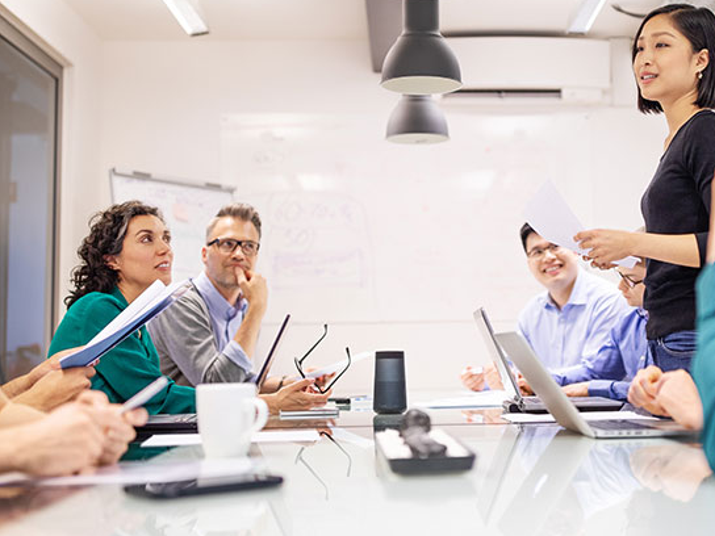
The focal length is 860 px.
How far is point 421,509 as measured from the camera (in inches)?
35.7

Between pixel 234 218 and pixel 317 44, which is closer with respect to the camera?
pixel 234 218

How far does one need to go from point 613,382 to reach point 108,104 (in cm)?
406

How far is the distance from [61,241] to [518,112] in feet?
9.36

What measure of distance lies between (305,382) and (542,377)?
34.7 inches

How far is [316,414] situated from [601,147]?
386 cm

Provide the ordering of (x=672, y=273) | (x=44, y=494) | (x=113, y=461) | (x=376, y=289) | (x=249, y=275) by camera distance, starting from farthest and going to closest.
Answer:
(x=376, y=289) > (x=249, y=275) > (x=672, y=273) > (x=113, y=461) > (x=44, y=494)

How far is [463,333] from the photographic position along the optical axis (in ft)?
17.3

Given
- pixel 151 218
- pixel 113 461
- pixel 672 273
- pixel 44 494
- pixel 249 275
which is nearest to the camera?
pixel 44 494

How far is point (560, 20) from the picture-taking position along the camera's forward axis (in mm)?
5098

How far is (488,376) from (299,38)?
2979mm

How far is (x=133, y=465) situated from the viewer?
3.95 ft

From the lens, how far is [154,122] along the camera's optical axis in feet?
17.9

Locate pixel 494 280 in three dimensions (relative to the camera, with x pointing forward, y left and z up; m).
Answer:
(5.28, -0.85, -0.08)

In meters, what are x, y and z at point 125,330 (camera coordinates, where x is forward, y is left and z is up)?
(1.51, 0.40, -0.11)

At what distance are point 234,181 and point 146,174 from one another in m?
0.52

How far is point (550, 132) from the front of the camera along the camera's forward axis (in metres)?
5.36

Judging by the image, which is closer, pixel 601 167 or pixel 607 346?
pixel 607 346

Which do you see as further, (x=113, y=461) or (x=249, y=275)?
(x=249, y=275)

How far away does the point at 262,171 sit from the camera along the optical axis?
17.5 feet

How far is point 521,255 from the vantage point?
5272 millimetres

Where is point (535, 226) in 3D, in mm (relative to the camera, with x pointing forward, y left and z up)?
(2087, -438, 102)

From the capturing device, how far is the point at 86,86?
5.22m
